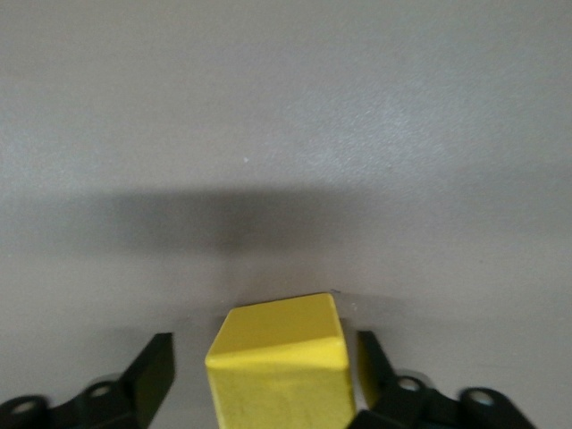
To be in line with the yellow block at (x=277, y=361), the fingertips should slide 0.007 m right.
